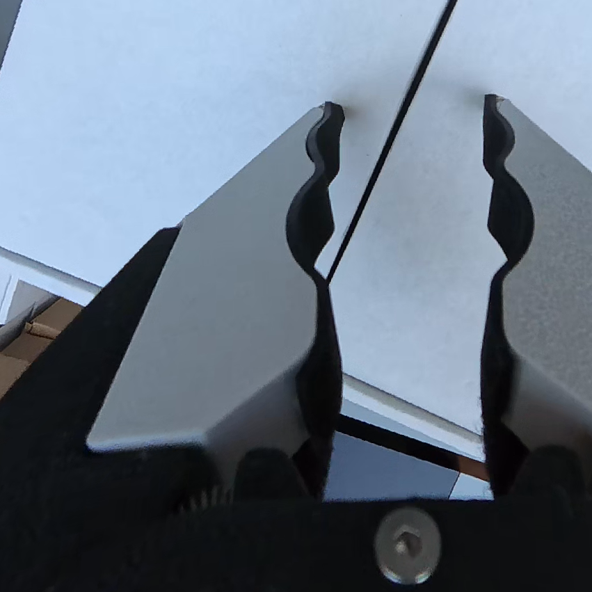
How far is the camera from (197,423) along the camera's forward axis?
73mm

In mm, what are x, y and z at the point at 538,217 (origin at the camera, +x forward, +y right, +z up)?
(88, 41, 13)

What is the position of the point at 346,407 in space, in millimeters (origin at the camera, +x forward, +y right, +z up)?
(631, 60, -107)

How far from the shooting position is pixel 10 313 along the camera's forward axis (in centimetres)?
45.9

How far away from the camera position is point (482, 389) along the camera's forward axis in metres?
0.167

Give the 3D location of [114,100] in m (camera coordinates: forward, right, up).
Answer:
(0.161, -0.049, 0.056)

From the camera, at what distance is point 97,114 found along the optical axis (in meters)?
0.164

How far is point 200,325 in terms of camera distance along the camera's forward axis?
0.274 ft

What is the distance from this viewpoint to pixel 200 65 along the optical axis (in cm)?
15.2

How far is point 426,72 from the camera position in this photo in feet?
0.463

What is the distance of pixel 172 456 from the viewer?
0.072 meters

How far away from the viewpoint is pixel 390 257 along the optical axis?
0.165m
